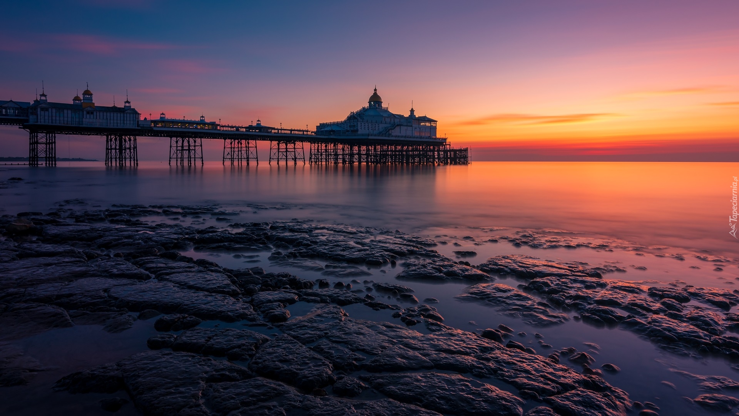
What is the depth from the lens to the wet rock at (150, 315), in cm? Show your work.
Edges: (137, 318), (158, 311)
Actual size across the line of sight: about 30.0 cm
Size in pixels = sqrt((158 - 137)^2 + (318 - 311)^2) = 22 px
Focal length: about 410 px
Depth = focal length * actual size / size in pixels = 410 * 30.0 / 22 = 559.1 cm
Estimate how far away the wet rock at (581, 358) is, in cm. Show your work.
Edges: (568, 357), (594, 359)
Actual size across the line of sight: about 29.5 cm
Size in pixels = sqrt((594 - 568)^2 + (359 - 357)^2) = 26 px
Depth = focal length * actual size / size in pixels = 410 * 29.5 / 26 = 465.2 cm
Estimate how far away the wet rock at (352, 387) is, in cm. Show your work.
Edges: (333, 384), (367, 387)
Actual size across the line of sight: about 32.1 cm
Size in pixels = sqrt((367 - 333)^2 + (387 - 384)^2) = 34 px
Depth = focal length * actual size / size in pixels = 410 * 32.1 / 34 = 387.1 cm
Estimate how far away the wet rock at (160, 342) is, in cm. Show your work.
Edges: (146, 343), (175, 339)
Actual size across the line of sight: about 33.7 cm
Size in pixels = sqrt((175 - 146)^2 + (343 - 339)^2) = 29 px
Depth = focal length * actual size / size in pixels = 410 * 33.7 / 29 = 476.4 cm
